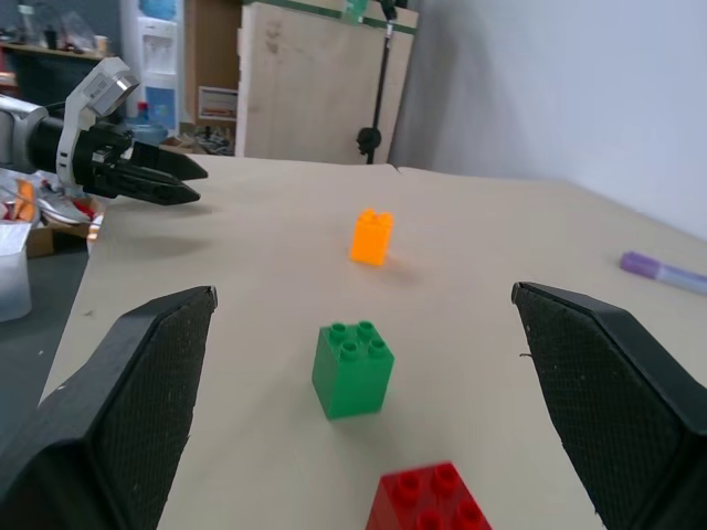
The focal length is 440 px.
The orange-yellow cube at <369, 247> is where the green cube at <351, 370> needs to go. Does it have to move closer to the camera or farther from the camera?
Answer: farther
to bring the red cube at <431, 497> to the orange-yellow cube at <369, 247>, closer to camera or farther from camera?
Answer: farther
Is the orange-yellow cube at <369, 247> too wide to fit in a gripper that opens to 50 mm? Write 1 for yes and 0 for no.
Answer: 0
Going by the picture alone, is the green cube at <351, 370> up or down from the orange-yellow cube at <369, 247>? One word.
Answer: down
